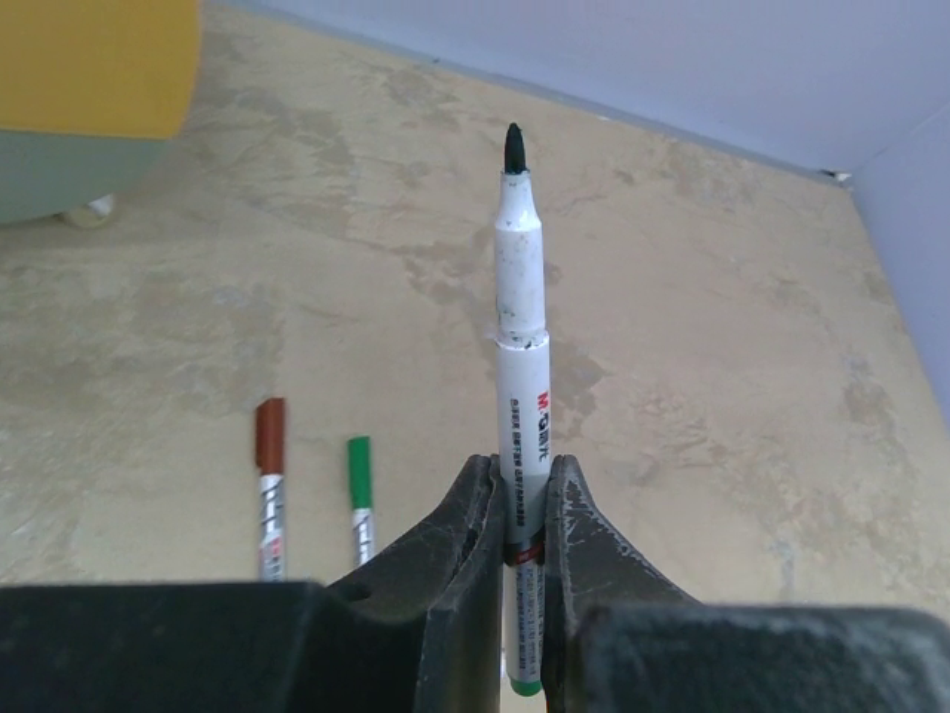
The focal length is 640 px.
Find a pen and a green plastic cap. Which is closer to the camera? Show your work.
Pen: at (521, 337), depth ≈ 11.0 cm
Green plastic cap: at (359, 444), depth ≈ 35.3 cm
Compare the depths: 11.0 < 35.3
Closer to the camera: pen
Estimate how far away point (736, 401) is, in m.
0.55
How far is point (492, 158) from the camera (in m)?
0.51
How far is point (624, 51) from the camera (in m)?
0.59
